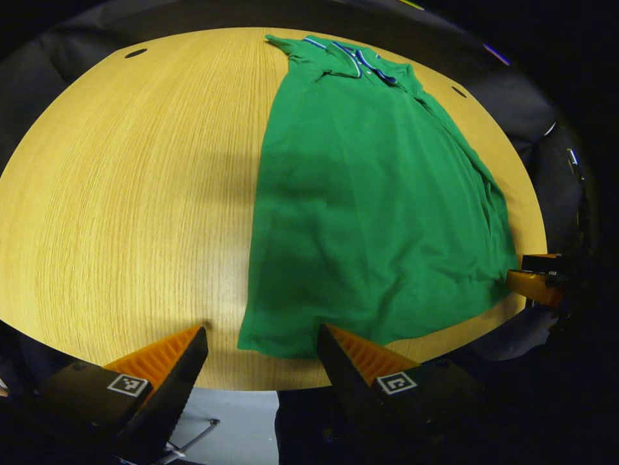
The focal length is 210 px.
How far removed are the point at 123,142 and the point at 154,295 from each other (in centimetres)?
17.4

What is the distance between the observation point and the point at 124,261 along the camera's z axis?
0.362 ft

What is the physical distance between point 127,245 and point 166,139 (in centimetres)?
11.3

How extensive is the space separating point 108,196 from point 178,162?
78 millimetres

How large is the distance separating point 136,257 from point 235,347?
0.108 metres

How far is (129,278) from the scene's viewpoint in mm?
109

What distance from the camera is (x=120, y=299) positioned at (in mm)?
103

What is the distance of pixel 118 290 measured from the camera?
0.104 m

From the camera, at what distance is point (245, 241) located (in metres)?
0.137

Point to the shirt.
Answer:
(368, 206)

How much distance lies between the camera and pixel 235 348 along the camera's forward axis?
0.398 ft

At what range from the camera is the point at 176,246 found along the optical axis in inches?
4.88

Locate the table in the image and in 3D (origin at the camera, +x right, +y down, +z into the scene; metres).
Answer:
(117, 194), at (-0.161, -0.040, 0.116)

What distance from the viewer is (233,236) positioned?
0.445ft

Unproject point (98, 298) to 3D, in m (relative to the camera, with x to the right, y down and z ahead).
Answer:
(-0.174, 0.065, 0.096)

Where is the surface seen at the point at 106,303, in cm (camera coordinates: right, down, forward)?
(-16.4, 6.9, 9.8)
